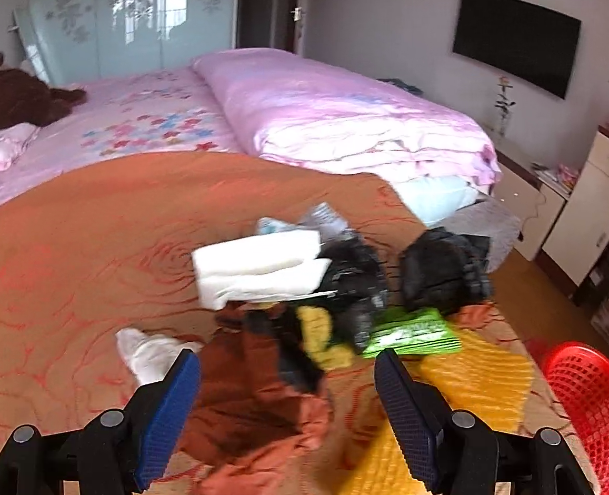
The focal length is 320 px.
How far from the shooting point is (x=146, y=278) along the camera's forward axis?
0.221 meters

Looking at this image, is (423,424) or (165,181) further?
(165,181)

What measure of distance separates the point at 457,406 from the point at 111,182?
0.412m

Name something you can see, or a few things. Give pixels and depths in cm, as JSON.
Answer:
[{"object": "white scrap", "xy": [149, 354], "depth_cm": 14.4}, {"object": "orange rose-patterned cloth", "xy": [23, 304], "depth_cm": 17.8}, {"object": "green packet", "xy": [415, 333], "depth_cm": 17.7}]

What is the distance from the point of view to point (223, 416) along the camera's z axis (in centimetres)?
11.1

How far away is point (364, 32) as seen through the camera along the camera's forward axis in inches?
105.55

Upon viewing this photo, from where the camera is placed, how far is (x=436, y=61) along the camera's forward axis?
2.058 metres

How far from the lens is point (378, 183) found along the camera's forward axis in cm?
39.6

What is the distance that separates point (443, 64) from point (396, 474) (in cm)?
260.8

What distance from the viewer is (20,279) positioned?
0.638 feet

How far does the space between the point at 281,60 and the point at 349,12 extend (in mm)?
2165

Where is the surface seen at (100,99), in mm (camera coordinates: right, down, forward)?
(-974, -749, 1238)

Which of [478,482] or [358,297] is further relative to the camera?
[358,297]

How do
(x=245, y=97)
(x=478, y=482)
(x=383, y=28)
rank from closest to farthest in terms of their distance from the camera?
(x=478, y=482)
(x=245, y=97)
(x=383, y=28)

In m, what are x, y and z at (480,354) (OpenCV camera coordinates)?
(0.118, 0.068, 0.184)

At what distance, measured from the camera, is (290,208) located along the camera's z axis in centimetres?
32.0

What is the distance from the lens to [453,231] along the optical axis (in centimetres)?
94.0

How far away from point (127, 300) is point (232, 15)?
3670mm
